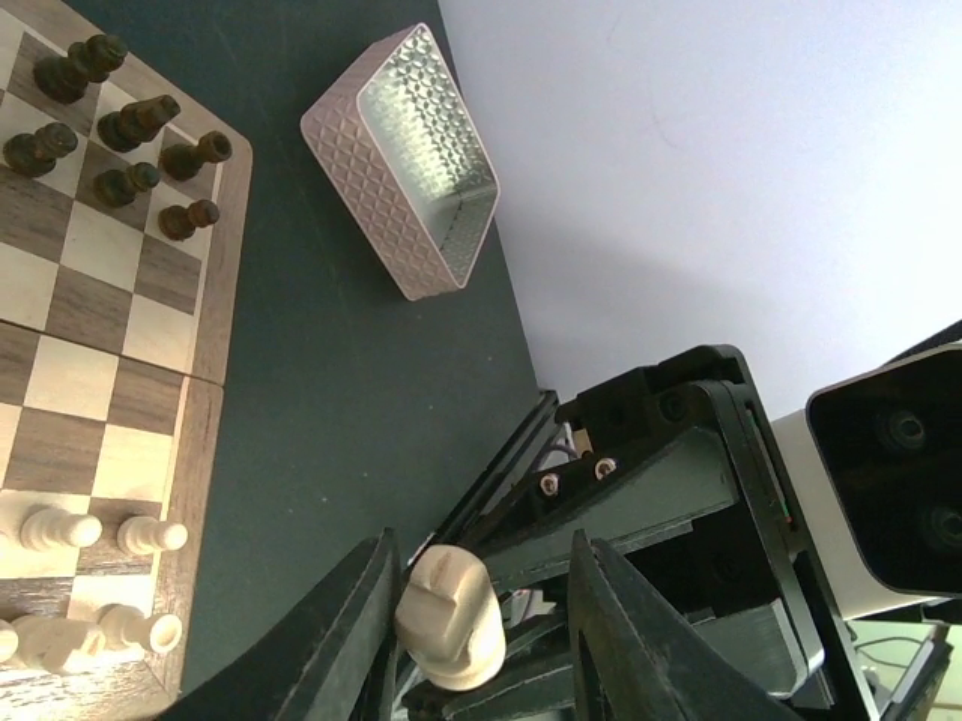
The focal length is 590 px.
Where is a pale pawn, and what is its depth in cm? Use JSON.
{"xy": [142, 533], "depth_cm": 23.3}
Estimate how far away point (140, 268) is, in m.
0.261
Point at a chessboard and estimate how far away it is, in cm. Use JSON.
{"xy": [117, 311], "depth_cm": 24.9}
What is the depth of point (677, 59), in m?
0.630
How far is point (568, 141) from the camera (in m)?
0.696
